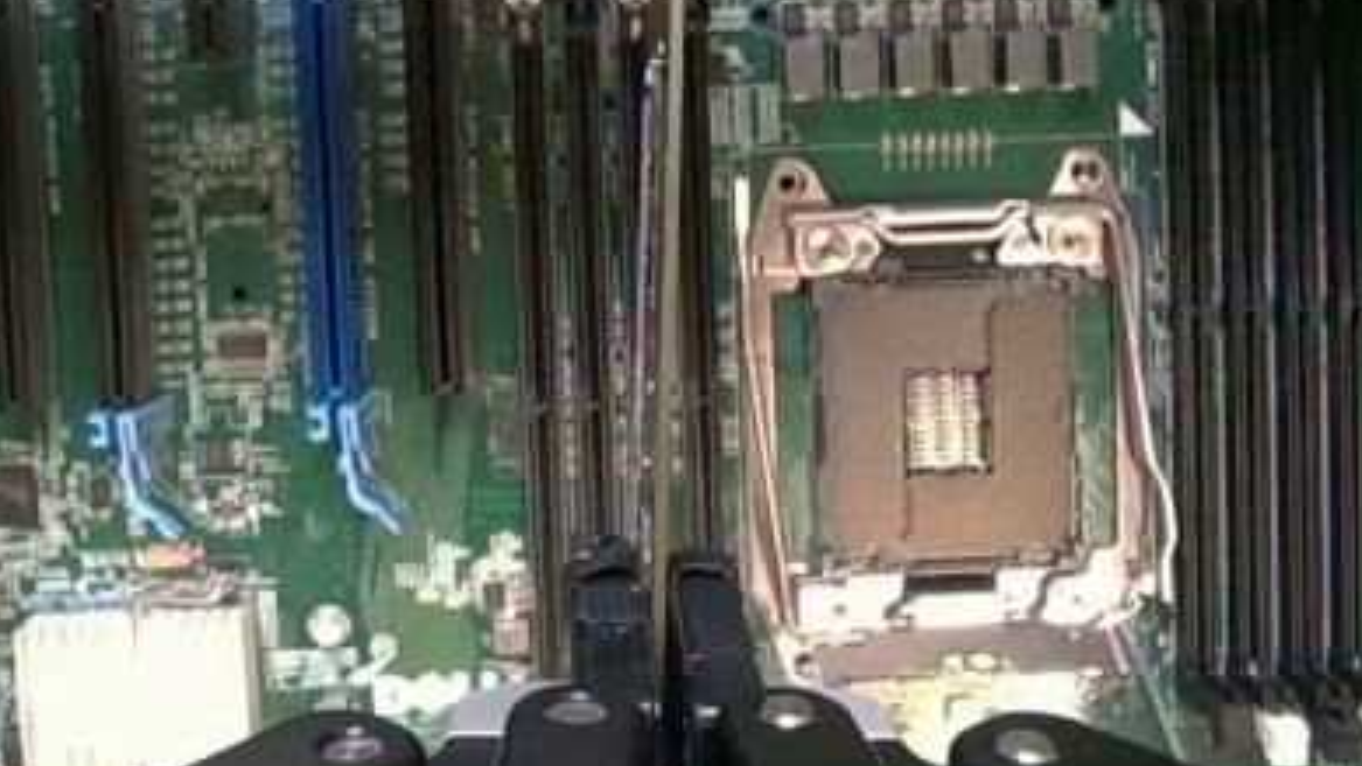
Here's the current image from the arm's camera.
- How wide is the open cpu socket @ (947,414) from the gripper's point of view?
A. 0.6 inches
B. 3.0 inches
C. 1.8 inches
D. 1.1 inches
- B
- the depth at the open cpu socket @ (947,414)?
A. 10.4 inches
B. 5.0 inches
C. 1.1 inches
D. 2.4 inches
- A
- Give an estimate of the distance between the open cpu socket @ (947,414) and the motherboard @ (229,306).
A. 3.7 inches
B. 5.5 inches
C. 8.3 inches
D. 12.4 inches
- B
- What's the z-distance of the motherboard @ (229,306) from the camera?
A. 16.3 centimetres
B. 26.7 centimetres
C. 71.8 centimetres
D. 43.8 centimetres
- B
